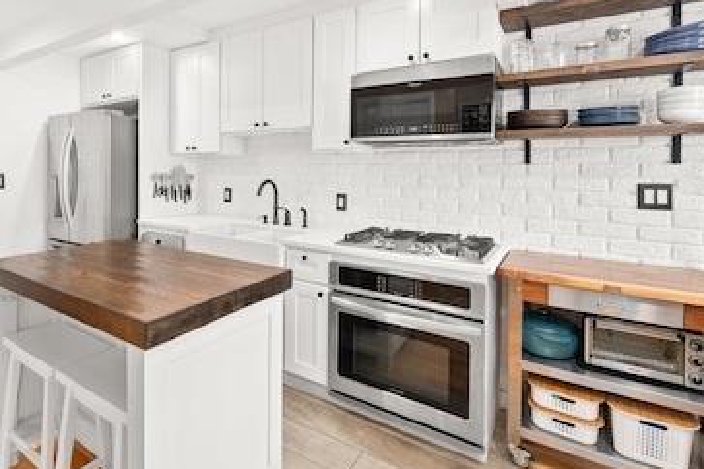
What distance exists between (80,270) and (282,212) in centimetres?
184

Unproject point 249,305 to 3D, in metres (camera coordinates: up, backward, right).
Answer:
(-0.24, -1.55, -0.38)

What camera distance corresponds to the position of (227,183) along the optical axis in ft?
11.9

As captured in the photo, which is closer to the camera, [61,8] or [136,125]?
[61,8]

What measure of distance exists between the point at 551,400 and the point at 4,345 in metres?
2.38

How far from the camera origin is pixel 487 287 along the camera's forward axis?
2.15 meters

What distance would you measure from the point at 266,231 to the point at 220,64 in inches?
53.3

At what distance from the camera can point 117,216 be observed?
3231 millimetres

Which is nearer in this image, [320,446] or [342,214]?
[320,446]

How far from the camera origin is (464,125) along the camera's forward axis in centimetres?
228

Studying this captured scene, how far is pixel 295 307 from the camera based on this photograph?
8.74 ft

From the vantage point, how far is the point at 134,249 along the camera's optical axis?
205cm

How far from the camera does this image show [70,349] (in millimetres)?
1590

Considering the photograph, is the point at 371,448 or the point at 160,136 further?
the point at 160,136

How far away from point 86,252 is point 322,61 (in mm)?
1827

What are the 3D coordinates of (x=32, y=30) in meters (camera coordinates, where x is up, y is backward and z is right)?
(1.45, -2.57, -2.28)

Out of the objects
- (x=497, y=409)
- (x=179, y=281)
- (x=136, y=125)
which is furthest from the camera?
(x=136, y=125)

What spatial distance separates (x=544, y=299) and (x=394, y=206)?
43.6 inches

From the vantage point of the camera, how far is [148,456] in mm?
1256

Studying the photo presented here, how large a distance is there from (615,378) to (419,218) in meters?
1.24

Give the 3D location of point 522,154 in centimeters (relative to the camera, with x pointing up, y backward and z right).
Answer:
(48, -260, 91)

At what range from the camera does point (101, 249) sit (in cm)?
200

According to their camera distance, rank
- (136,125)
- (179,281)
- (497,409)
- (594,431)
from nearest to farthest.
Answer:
(179,281) < (594,431) < (497,409) < (136,125)
